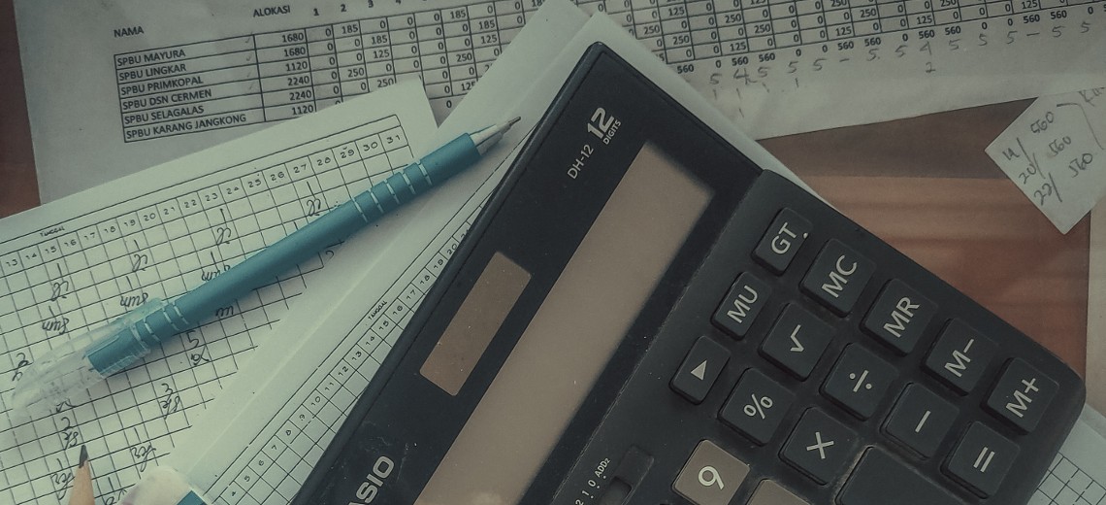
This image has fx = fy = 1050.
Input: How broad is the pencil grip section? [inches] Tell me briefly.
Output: The pencil grip section is roughly 0.3 inches across.
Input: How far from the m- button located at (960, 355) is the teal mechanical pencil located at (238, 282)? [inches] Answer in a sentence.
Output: The Euclidean distance from the teal mechanical pencil located at (238, 282) to the m- button located at (960, 355) measures 7.4 inches.
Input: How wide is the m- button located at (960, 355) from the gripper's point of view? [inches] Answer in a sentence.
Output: Width-wise, the m- button located at (960, 355) comes in at 0.6 inches.
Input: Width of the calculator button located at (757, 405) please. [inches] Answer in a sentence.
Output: To fit around the calculator button located at (757, 405), the fingers should spread 0.5 inches.
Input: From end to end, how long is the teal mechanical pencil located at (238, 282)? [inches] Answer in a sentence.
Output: The length of the teal mechanical pencil located at (238, 282) is about 6.4 inches.
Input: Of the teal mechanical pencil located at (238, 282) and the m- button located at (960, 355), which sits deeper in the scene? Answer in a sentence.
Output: Checking the teal mechanical pencil located at (238, 282) against the m- button located at (960, 355), the farther from the camera turns out to be the teal mechanical pencil.
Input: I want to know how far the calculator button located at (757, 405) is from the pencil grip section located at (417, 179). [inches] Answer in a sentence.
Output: The distance from the calculator button located at (757, 405) to the pencil grip section located at (417, 179) is 4.5 inches.
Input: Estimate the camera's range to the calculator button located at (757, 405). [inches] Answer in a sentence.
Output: The distance from the camera to the calculator button located at (757, 405) is 9.3 inches.
